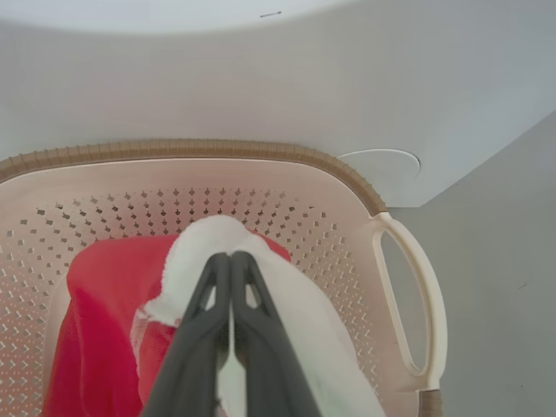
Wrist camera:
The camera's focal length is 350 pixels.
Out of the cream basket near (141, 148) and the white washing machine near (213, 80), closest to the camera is the white washing machine.
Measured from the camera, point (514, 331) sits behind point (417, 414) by 21 cm.
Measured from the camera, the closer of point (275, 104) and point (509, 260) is point (275, 104).
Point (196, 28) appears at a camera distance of 15 cm.
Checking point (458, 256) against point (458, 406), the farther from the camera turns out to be point (458, 256).
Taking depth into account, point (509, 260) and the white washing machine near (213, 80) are 40 cm apart.
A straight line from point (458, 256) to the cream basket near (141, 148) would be 35 cm long.
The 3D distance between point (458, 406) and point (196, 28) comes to 38 cm.
